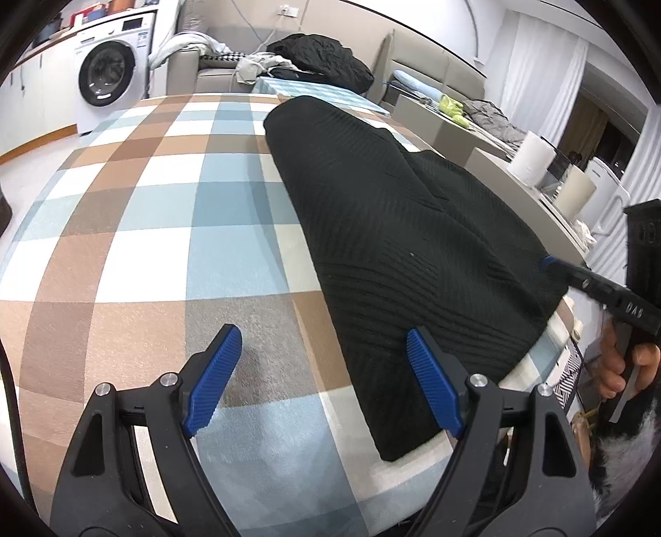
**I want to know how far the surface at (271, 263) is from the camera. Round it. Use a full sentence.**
From the lens, the surface at (271, 263) is about 0.19m away.

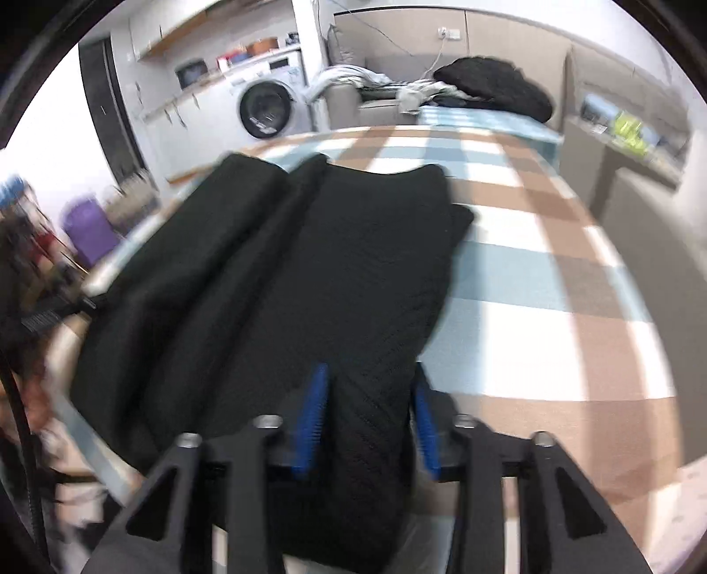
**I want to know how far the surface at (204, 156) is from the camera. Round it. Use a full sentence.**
From the lens, the surface at (204, 156) is about 1.94m away.

